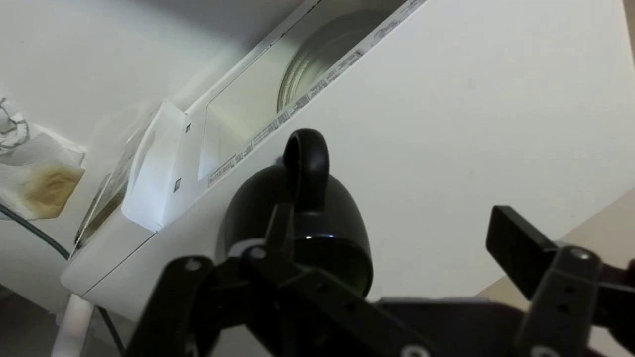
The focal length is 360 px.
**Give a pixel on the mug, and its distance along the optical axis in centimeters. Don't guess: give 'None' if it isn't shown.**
column 342, row 212, 22.6 cm

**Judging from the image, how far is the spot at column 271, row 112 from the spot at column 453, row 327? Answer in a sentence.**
The 3D distance between the spot at column 271, row 112 and the spot at column 453, row 327 comes to 49.5 cm.

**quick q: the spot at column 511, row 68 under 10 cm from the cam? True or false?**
False

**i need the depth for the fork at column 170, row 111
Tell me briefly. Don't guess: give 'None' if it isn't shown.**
None

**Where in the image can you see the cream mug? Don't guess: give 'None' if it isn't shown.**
None

